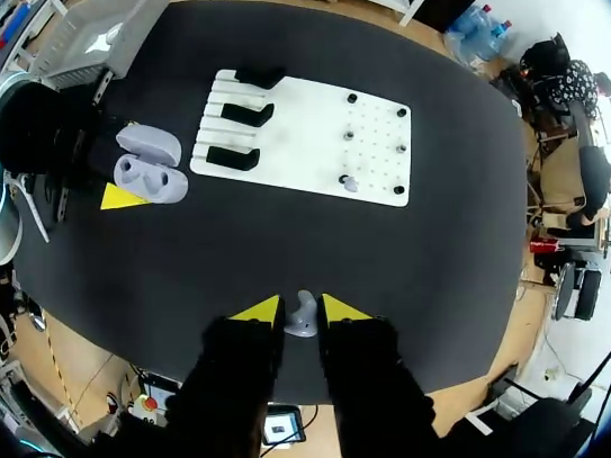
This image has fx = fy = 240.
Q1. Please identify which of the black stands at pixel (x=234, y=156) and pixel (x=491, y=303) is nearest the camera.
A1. Looking at the black stands at pixel (x=234, y=156) and pixel (x=491, y=303), the camera sits closer to the black stands at pixel (x=234, y=156).

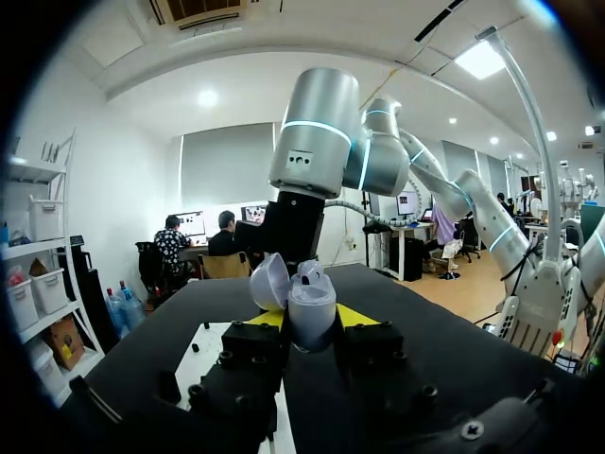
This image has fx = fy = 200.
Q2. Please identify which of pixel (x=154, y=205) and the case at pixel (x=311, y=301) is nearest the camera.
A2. Looking at pixel (x=154, y=205) and the case at pixel (x=311, y=301), the camera sits closer to the case at pixel (x=311, y=301).

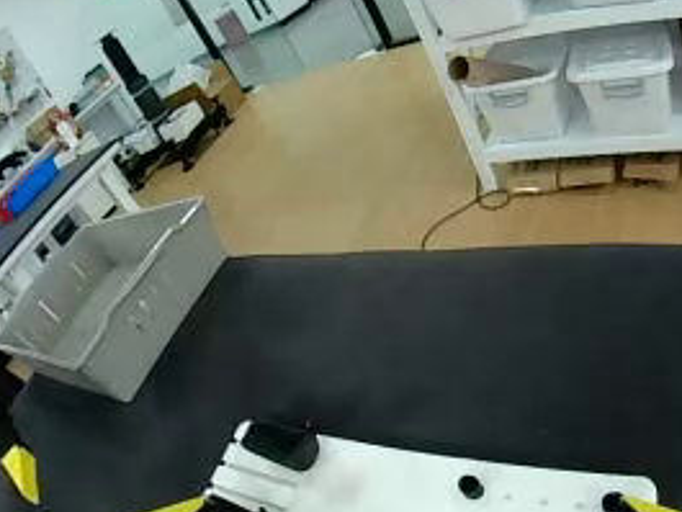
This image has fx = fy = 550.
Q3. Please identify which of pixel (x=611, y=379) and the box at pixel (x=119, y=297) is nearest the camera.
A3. Looking at pixel (x=611, y=379) and the box at pixel (x=119, y=297), the camera sits closer to pixel (x=611, y=379).

